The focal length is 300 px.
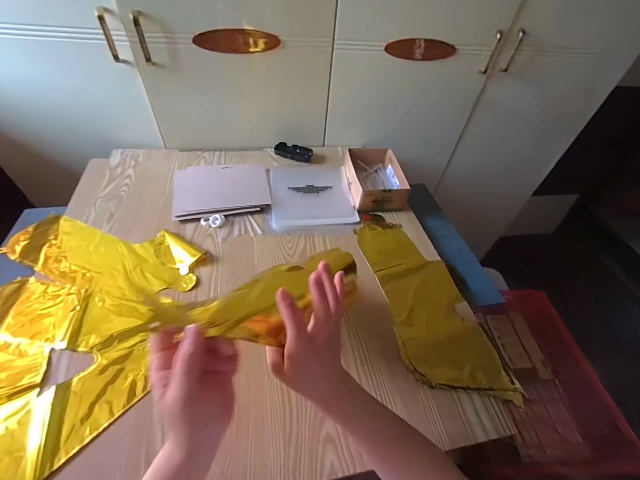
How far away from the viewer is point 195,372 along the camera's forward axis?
0.772 feet

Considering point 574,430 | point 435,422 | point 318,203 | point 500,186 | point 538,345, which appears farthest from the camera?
point 500,186

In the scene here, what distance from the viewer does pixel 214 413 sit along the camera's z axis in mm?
243

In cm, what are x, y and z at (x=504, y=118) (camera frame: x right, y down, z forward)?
(86.9, -57.1, 139.6)

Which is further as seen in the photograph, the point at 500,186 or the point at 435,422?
the point at 500,186

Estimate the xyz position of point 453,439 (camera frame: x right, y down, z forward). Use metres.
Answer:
(0.195, 0.292, 0.433)

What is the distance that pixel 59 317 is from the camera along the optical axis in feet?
1.64

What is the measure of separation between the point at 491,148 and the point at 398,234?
1.16 m

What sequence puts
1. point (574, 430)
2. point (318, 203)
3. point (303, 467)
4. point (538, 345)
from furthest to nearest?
point (538, 345) → point (574, 430) → point (318, 203) → point (303, 467)

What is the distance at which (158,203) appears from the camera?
0.70 m

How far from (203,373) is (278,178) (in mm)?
607

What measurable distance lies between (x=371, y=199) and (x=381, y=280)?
0.21 metres

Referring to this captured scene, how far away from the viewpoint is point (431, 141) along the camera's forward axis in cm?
101.7

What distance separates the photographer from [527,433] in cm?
83.5

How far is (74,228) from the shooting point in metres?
0.64

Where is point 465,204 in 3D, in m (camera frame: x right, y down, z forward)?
(0.878, -0.215, 1.795)

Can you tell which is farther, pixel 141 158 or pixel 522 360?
pixel 522 360

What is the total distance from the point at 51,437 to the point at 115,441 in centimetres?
7.9

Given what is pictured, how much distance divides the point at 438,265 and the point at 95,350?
649mm

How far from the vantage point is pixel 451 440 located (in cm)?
43.3

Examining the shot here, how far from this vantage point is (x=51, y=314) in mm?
503

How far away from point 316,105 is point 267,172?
0.26 m

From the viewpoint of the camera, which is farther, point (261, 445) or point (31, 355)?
point (31, 355)
